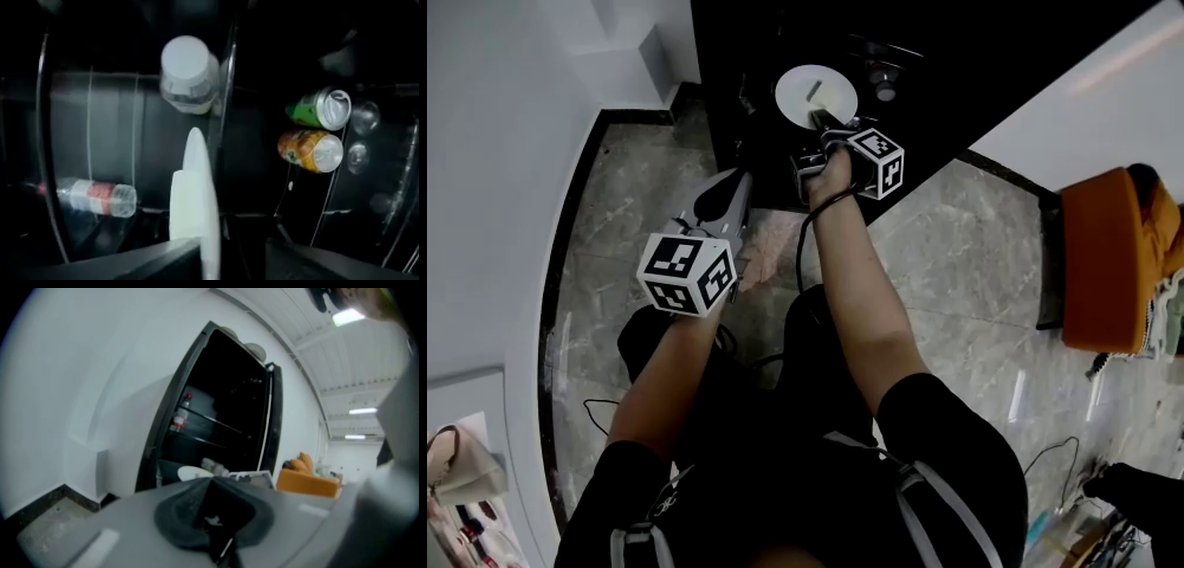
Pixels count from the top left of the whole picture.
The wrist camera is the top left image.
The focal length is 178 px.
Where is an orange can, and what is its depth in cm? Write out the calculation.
Location: (309, 149)
Endpoints: (309, 130), (309, 171)
Apparent span = 171 - 130 = 41 px
Actual span ≈ 5.8 cm
Depth = focal length · actual span / apparent span = 178 · 5.8 / 41 = 25.2 cm
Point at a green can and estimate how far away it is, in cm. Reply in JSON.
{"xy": [319, 109], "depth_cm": 21.9}
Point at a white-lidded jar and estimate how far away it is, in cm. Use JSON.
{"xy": [188, 72], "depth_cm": 13.3}
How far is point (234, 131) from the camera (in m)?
0.35
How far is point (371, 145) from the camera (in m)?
0.24
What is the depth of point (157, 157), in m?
0.34
